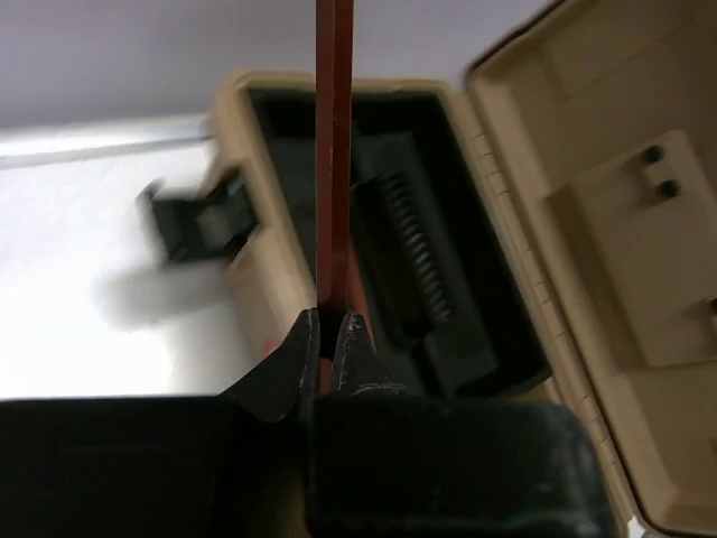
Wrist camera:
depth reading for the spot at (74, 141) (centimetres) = 40.1
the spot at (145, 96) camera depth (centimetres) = 41.6
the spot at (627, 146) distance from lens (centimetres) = 34.4
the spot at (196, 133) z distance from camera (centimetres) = 46.4
